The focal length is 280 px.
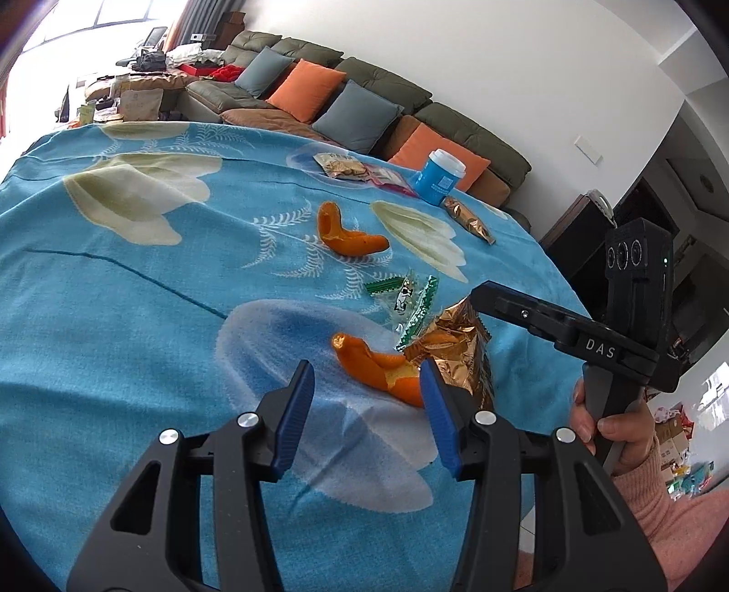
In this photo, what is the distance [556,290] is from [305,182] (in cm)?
48.3

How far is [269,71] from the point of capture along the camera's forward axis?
57.57 inches

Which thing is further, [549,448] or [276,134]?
[276,134]

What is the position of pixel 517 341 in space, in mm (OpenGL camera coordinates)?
(156, -49, -259)

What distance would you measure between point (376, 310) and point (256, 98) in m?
2.092

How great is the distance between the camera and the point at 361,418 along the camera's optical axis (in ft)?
0.442

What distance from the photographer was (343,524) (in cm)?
9.4

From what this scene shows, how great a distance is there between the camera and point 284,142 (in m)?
0.302

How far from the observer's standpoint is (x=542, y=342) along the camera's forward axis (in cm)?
29.1

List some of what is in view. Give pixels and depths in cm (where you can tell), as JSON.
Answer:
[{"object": "blue flowered cloth", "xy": [114, 319]}, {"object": "orange peel", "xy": [377, 367], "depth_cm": 15.3}, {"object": "crumpled gold wrapper", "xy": [459, 351], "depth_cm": 18.0}]

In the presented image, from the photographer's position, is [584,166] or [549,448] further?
[584,166]

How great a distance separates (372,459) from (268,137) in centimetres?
34.2

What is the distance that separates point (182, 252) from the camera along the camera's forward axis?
0.483 ft

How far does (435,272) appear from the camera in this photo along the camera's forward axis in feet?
0.885

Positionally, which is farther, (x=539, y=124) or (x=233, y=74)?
(x=233, y=74)

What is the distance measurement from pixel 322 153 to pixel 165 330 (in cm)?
28.7

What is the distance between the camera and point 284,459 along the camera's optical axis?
68 mm

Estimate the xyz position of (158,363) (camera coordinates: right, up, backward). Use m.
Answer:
(-0.097, -0.032, -0.101)
